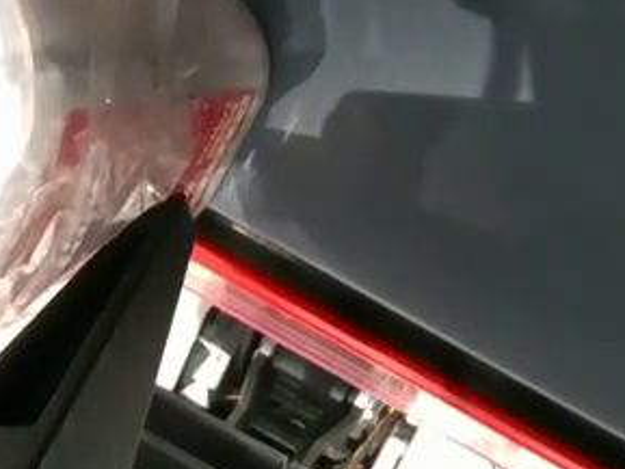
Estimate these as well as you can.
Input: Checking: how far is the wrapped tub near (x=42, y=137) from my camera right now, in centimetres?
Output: about 8.2 cm
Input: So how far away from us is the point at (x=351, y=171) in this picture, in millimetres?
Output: about 149 mm
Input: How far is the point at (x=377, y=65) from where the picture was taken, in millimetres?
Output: about 142 mm
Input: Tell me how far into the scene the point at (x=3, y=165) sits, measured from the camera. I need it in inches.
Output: about 3.2 in
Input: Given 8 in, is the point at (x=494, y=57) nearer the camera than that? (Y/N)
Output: Y
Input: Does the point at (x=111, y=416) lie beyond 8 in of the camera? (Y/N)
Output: N
